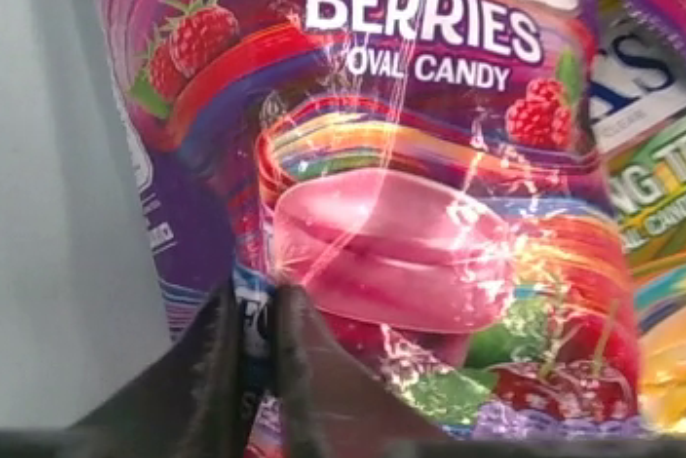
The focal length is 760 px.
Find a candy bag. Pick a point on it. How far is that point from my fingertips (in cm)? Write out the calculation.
Where the fingertips would meet: at (256, 303), depth ≈ 14.9 cm
Candy bag: at (357, 65), depth ≈ 14.8 cm
Ahead = object depth − fingertip depth = 14.8 − 14.9 = -0.1 cm
Right of the fingertips ≈ 2.0 cm
Down from the fingertips ≈ -4.6 cm
Straight-line distance = √(ahead² + right² + down²) = √((-0.1)² + 2.0² + (-4.6)²) = 5.0 cm
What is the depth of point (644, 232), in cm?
18.9
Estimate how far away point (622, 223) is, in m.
0.189
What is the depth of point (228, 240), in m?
0.143
